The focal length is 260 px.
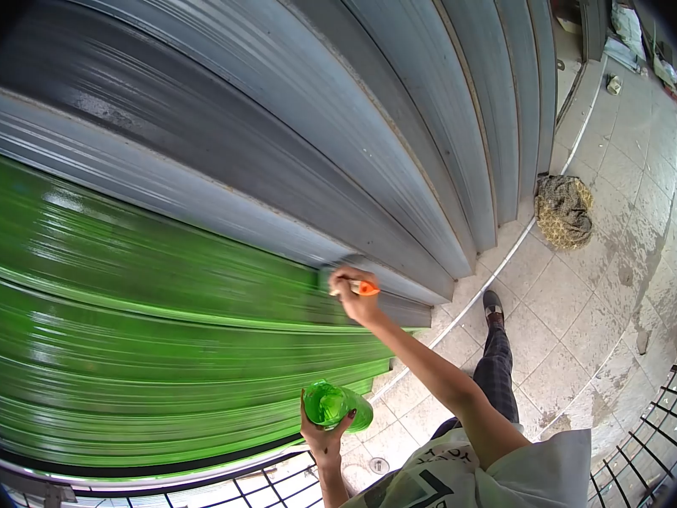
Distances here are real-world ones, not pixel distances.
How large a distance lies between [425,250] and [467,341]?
654 mm

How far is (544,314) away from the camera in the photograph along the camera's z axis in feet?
3.03

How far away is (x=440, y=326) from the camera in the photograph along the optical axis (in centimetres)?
118.4

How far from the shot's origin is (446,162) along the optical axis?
0.53m

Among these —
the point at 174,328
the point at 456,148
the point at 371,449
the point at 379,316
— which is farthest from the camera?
the point at 371,449

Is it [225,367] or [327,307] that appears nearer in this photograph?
[225,367]

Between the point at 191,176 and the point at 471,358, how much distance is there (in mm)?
1309

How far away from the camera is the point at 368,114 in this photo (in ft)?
0.94

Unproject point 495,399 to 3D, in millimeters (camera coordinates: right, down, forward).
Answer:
(379, 345, 468)

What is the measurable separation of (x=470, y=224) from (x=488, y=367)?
19.08 inches

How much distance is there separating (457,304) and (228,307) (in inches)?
43.97

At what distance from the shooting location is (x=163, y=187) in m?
0.22

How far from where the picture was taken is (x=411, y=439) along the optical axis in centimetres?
107.0

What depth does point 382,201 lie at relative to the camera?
0.51 m

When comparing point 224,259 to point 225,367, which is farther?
point 225,367

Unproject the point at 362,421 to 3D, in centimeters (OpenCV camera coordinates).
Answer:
(4.6, 31.1, 41.1)

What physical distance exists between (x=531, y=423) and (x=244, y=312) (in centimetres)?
135.4

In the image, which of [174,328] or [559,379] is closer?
[174,328]

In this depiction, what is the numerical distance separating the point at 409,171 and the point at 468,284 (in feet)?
3.14

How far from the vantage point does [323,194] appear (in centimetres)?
36.2

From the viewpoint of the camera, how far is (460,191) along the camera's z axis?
655mm

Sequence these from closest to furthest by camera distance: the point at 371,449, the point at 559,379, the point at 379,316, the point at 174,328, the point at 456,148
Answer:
the point at 174,328 → the point at 379,316 → the point at 456,148 → the point at 559,379 → the point at 371,449

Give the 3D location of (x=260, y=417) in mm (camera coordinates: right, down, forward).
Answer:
(-253, 527, 696)
